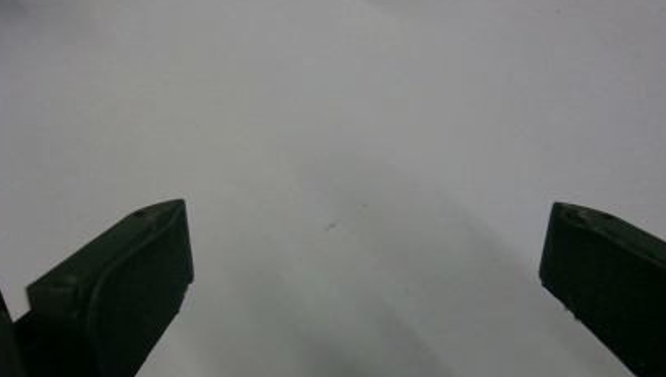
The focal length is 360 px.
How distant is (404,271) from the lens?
14.9 centimetres

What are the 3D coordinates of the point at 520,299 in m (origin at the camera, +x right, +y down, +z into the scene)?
(0.074, 0.044, 0.141)

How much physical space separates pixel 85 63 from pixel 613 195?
30.4cm

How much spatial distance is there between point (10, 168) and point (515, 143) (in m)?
0.258

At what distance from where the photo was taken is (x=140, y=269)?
0.064 metres

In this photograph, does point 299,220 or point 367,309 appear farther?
point 299,220

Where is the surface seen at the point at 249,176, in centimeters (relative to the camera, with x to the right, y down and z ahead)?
(-4.1, -0.6, 17.7)

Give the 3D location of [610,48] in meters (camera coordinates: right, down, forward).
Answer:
(0.171, -0.086, 0.221)

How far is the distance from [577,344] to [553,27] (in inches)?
7.90

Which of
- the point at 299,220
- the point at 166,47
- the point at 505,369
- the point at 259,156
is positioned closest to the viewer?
the point at 505,369

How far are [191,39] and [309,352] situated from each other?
0.689 ft

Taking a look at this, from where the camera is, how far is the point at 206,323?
139 millimetres

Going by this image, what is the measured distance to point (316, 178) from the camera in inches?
6.90

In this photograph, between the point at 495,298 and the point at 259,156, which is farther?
the point at 259,156

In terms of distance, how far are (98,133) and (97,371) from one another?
0.584ft

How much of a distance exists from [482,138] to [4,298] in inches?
8.82

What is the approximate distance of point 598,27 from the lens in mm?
233

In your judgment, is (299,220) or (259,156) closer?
(299,220)

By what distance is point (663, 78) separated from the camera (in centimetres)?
20.5

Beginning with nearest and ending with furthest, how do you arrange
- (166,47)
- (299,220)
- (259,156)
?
1. (299,220)
2. (259,156)
3. (166,47)

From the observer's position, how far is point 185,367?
131mm

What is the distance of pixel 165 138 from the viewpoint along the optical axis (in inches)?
7.55

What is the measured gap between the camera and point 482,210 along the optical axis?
0.535 ft
